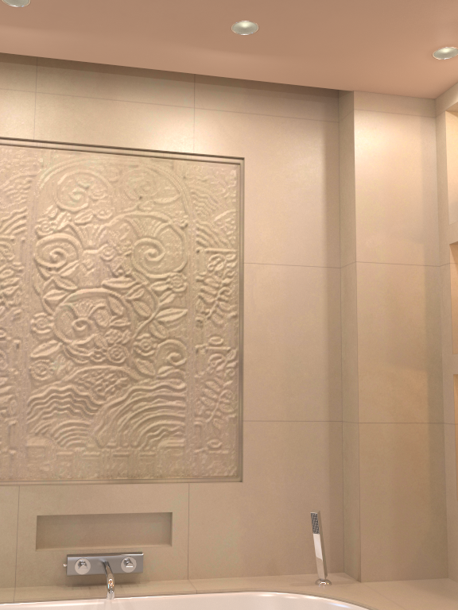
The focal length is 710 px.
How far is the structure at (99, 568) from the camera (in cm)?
250.7
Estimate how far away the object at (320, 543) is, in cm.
265.0
